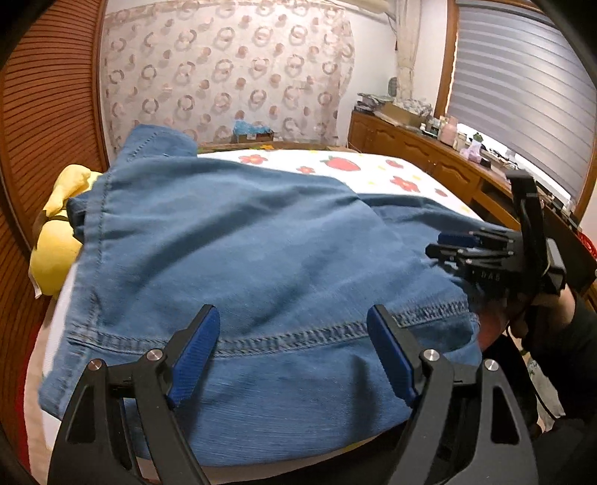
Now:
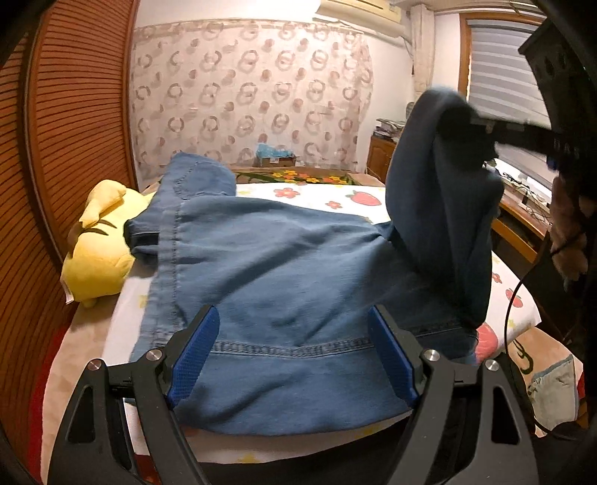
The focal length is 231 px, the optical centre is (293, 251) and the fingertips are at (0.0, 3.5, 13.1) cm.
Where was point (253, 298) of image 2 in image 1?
[185, 277]
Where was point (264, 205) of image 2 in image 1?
[213, 165]
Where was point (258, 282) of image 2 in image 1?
[193, 257]
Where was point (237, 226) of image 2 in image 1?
[177, 190]
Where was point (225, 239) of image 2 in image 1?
[161, 206]
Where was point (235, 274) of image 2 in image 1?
[163, 248]
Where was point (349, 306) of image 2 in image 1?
[315, 285]
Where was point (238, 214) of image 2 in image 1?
[180, 177]
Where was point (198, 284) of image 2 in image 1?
[120, 263]
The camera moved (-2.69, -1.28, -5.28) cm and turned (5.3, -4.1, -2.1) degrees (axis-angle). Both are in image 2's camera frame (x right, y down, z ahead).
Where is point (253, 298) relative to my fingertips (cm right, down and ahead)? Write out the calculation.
Same point in image 1: (185, 277)
Lens distortion: too large to triangulate
Depth by eye ≈ 19.4 cm
Right of the camera ≈ -3.5 cm
Down from the camera ≈ 4.1 cm
From the fingertips = (right, down, depth) - fingertips = (-3.5, 4.1, 19.4) - (0.0, 3.5, 13.1) = (-3.5, 0.6, 6.3) cm
Would closing now pinch that exact spot? no
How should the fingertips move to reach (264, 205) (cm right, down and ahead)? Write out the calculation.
Same point in image 1: (213, 165)
Lens distortion: too large to triangulate
Depth by eye ≈ 27.0 cm
Right of the camera = (x - centre x) * depth / focal length = (264 - 293) * 27.0 / 231 = -3.4 cm
Down from the camera = (y - centre y) * depth / focal length = (205 - 251) * 27.0 / 231 = -5.4 cm
From the fingertips = (right, down, depth) - fingertips = (-3.4, -5.4, 27.0) - (0.0, 3.5, 13.1) = (-3.4, -8.9, 13.9) cm
Would closing now pinch that exact spot? no
